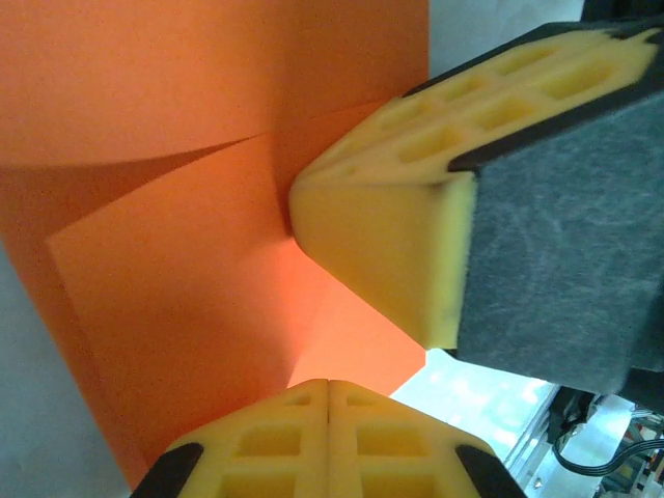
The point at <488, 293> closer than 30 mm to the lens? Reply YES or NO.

NO

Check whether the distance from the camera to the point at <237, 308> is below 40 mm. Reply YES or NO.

NO

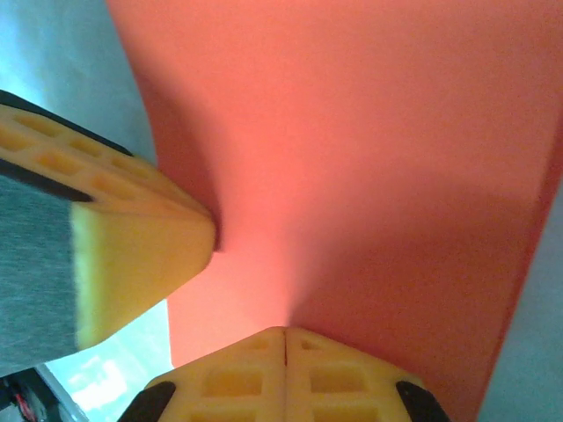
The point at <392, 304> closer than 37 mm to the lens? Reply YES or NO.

NO

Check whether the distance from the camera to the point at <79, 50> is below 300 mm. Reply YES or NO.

YES

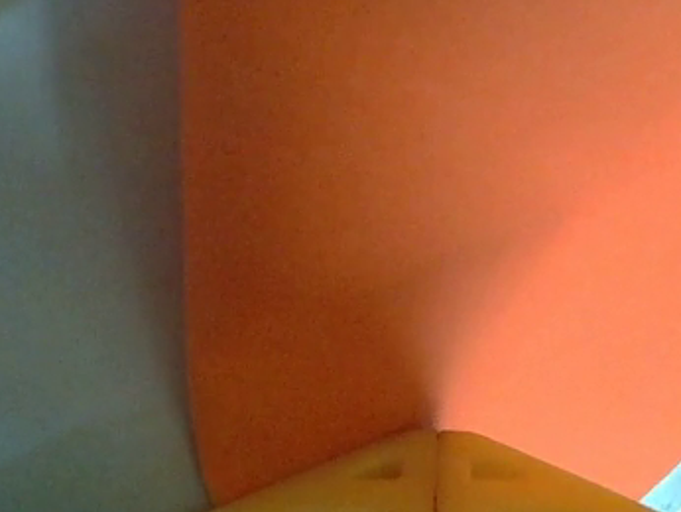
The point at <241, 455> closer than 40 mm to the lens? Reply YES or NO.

NO

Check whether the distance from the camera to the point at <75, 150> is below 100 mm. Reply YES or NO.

YES

